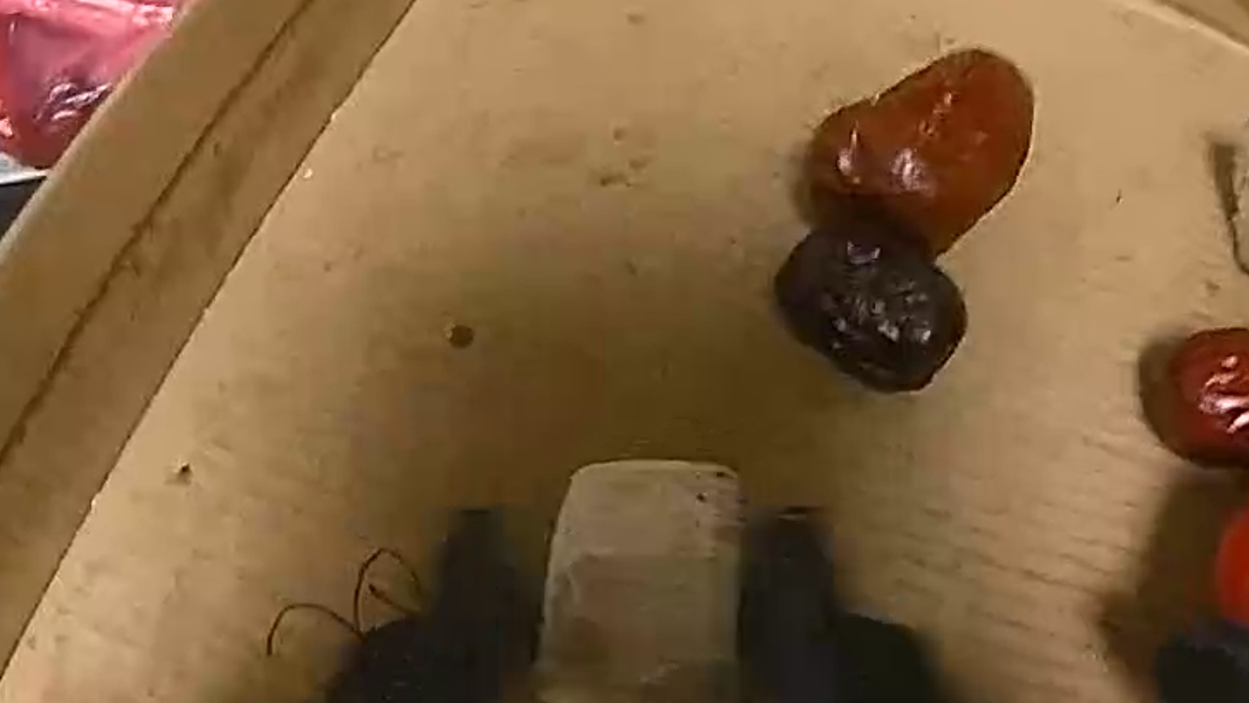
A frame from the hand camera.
the shallow cardboard tray near (434, 216) z-depth: 16.1 centimeters.
estimated 3D distance, the shallow cardboard tray near (434, 216) to the small dark date near (865, 293): 6.6 centimeters.
true width of the small dark date near (865, 293): 2.6 centimeters.
the round red date near (1239, 395) depth: 13.9 centimeters.
